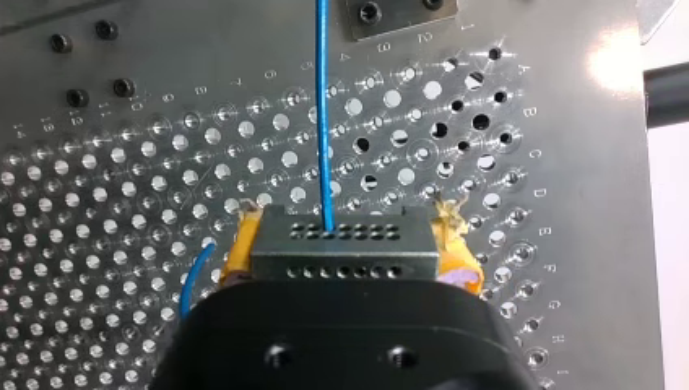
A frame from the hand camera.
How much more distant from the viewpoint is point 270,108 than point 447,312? Point 270,108 is 7.4 in farther back.
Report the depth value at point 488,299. Roughly 11.2 in from the viewpoint.
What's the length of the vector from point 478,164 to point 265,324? I get 8.3 in.
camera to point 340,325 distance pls Estimated at 3.1 in.
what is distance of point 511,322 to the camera The depth is 11.2 in.
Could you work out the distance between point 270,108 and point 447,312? 8.2 in
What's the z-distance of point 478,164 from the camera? Point 478,164 sits about 10.5 in away.
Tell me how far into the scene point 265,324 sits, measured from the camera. It's about 3.1 in away.
